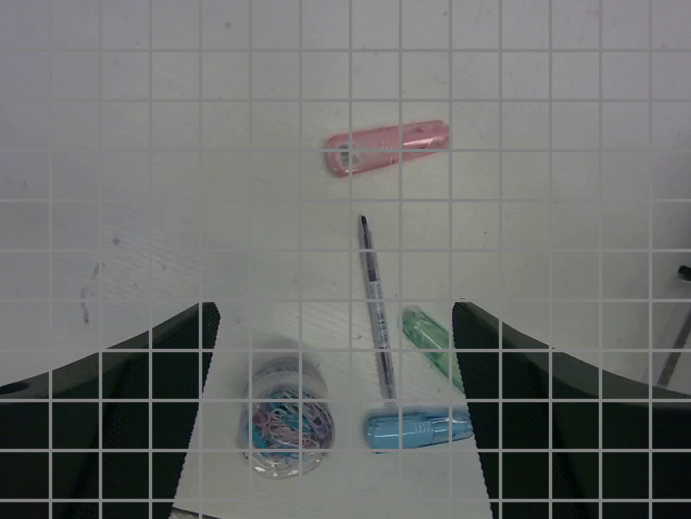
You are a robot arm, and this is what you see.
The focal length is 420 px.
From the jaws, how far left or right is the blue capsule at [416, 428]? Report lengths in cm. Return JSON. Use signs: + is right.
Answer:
{"right_cm": 5.5}
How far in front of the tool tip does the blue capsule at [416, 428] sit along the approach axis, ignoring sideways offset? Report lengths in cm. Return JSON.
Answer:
{"value_cm": 3.3}
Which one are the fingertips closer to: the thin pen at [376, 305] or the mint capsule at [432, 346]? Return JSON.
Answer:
{"value": "thin pen"}
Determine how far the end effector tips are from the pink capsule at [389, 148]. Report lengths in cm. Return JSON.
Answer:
{"value_cm": 16.5}
